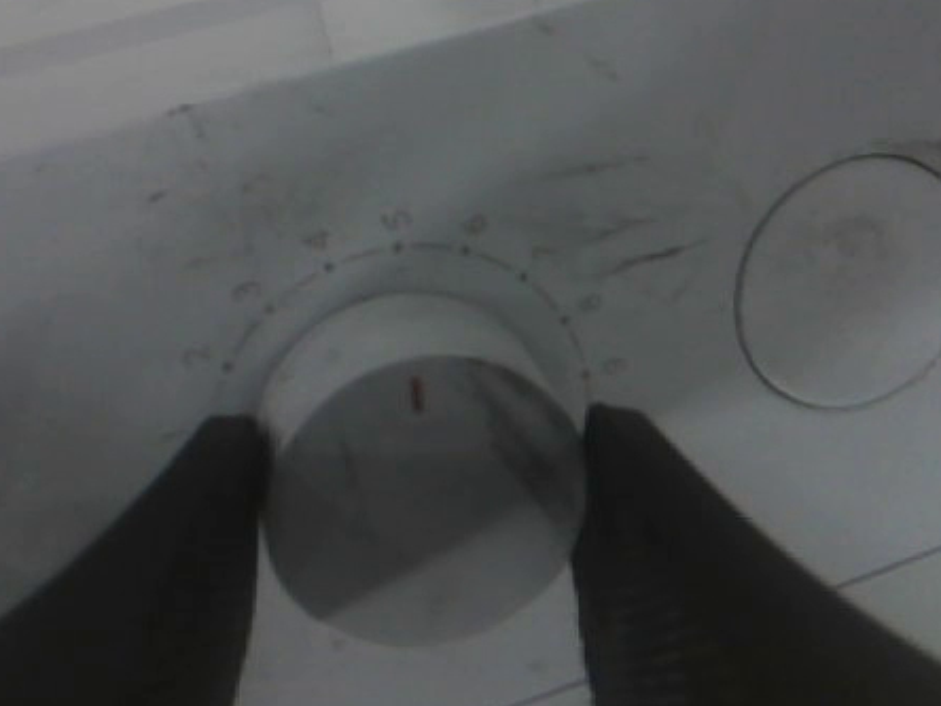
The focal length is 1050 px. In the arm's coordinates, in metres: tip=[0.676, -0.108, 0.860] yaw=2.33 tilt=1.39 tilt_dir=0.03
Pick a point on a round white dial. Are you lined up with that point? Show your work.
Round white dial: pixel (416, 429)
Going straight down, the gripper lands at: (415, 490)
Offset right in the picture ≈ -0.005 m
Offset up in the picture ≈ 0.009 m
Picture right, in the arm's axes = (cos(yaw), sin(yaw)) = (cos(2.33), sin(2.33)) = (-0.688, 0.725)
Picture up, in the arm's axes = (-sin(yaw), cos(yaw)) = (-0.725, -0.688)
Move = offset right × picture right + offset up × picture up = -0.005 × (-0.688, 0.725) + 0.009 × (-0.725, -0.688) = (-0.003, -0.010) m
New position = tip + move = (0.676, -0.108) + (-0.003, -0.010) = (0.673, -0.118) m
Distance to move = √((-0.003)² + (-0.010)²) = 0.010 m
Lined up (within 0.02 m)? 0.010 < 0.02, so yes
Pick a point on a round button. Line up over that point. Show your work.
Round button: pixel (853, 278)
Going straight down, the gripper lands at: (415, 490)
Offset right in the picture ≈ -0.013 m, ignoring height (the point only appears right of the landing spot because of the viewpoint)
Offset up in the picture ≈ -0.012 m, ignoring height (the point only appears above the landing spot because of the viewpoint)
Picture right, in the arm's axes = (cos(yaw), sin(yaw)) = (cos(2.33), sin(2.33)) = (-0.688, 0.725)
Picture up, in the arm's axes = (-sin(yaw), cos(yaw)) = (-0.725, -0.688)
Move = offset right × picture right + offset up × picture up = -0.013 × (-0.688, 0.725) + (-0.012) × (-0.725, -0.688) = (0.018, -0.001) m
New position = tip + move = (0.676, -0.108) + (0.018, -0.001) = (0.694, -0.109) m
Distance to move = √(0.018² + (-0.001)²) = 0.018 m
Lined up already (within 0.02 m)? 0.018 < 0.02, so yes
